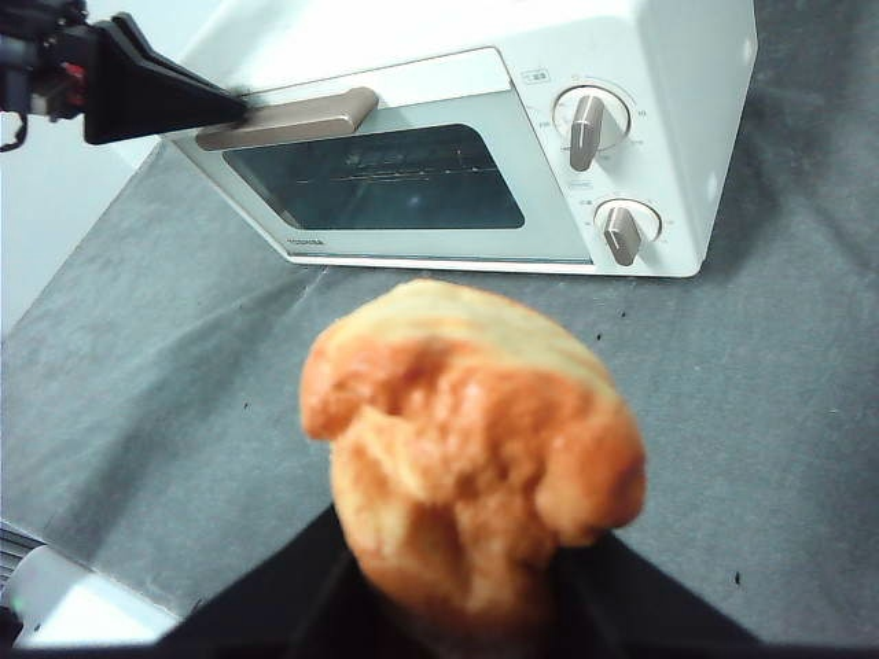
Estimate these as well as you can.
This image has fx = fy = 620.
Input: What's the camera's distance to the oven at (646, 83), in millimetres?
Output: 266
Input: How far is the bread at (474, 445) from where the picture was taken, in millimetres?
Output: 77
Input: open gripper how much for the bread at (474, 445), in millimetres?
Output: 47
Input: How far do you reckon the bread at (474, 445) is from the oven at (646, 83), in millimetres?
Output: 238
